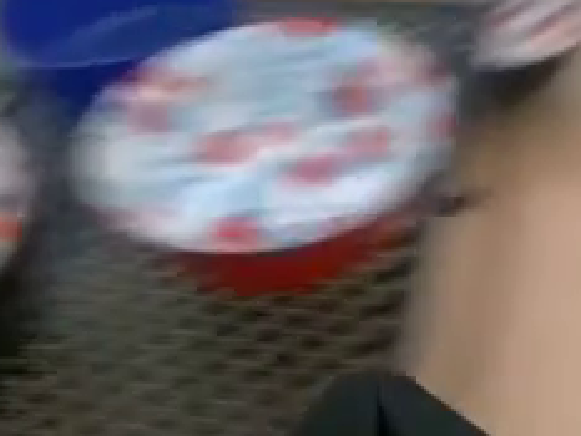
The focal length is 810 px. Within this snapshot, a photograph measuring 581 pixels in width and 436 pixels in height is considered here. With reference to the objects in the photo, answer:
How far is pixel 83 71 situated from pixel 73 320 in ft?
0.341

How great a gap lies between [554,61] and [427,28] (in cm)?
15.9

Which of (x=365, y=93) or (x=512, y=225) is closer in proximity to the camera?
(x=365, y=93)

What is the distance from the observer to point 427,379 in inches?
16.33

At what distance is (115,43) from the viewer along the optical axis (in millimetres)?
417

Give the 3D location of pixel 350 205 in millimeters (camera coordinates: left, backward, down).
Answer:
(-18, -245, -3)

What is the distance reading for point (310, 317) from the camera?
0.932 feet

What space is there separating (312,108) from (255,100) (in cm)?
2.7

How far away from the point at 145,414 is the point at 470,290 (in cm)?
23.7

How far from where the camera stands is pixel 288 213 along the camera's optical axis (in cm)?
24.7

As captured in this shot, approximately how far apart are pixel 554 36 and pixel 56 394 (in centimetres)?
41.3

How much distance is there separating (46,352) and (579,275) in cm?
29.4

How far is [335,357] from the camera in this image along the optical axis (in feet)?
0.888

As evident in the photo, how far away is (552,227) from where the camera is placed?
472mm

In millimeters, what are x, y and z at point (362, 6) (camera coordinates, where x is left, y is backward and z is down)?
(-36, -410, -105)

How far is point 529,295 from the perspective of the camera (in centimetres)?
44.1

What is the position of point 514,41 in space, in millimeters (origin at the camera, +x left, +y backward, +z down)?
(-157, -572, -123)

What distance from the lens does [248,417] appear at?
0.261 m

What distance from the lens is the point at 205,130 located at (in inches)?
11.67
